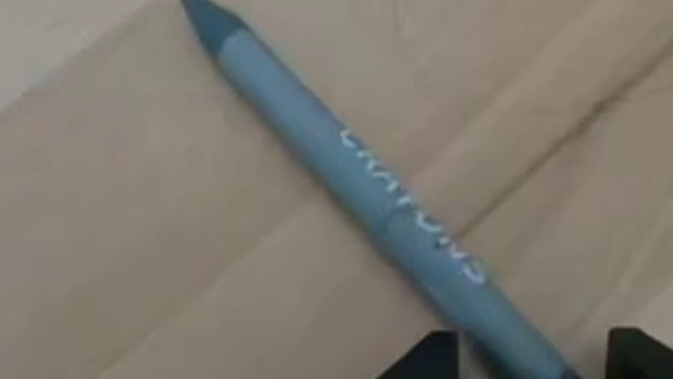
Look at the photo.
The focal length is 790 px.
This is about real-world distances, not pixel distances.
Kindly provide the distance between point (438, 246) and point (232, 329). Tell me briefly.
The distance of point (438, 246) from point (232, 329) is about 3.0 centimetres.
What's the distance from my viewpoint to point (438, 246)? Use a full sentence.
In this image, the depth of point (438, 246) is roughly 10.4 centimetres.
Can you tell if point (594, 71) is more than 20 centimetres away from the camera?
no
How far is point (234, 23) located from point (594, 71)? Tell me briefly.
As the crow flies, point (234, 23) to point (594, 71) is 5.3 centimetres.
